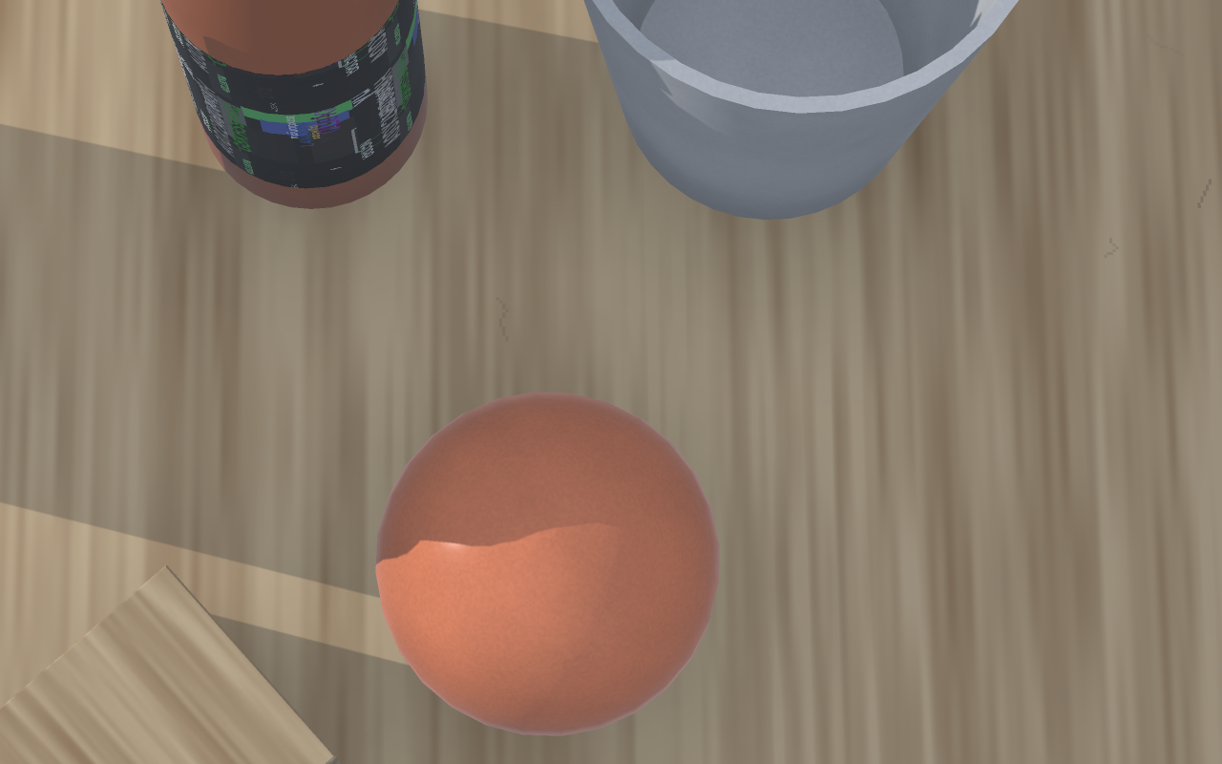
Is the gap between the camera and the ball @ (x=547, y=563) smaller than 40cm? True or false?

False

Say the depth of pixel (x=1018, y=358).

Approximately 71.8cm

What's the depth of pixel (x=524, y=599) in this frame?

Approximately 64.0cm

